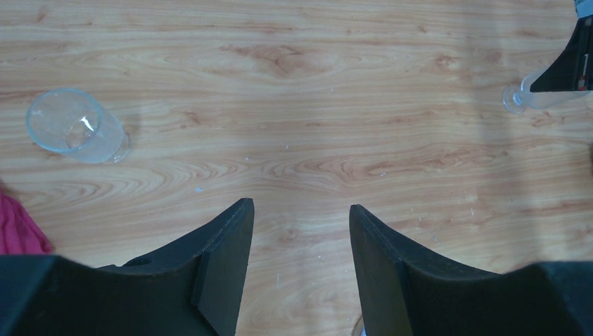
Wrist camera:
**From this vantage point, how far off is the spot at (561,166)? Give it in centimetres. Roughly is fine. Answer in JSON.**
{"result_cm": 59}

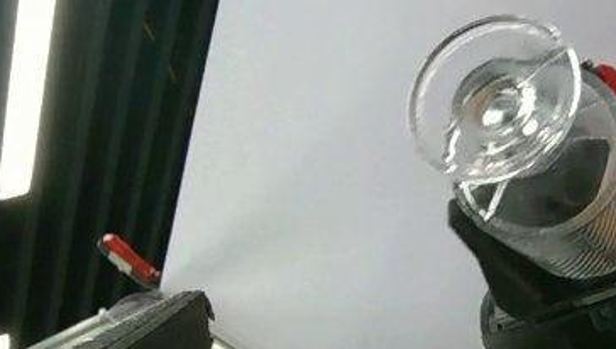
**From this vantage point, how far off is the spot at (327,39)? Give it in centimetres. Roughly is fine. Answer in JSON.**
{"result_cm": 88}

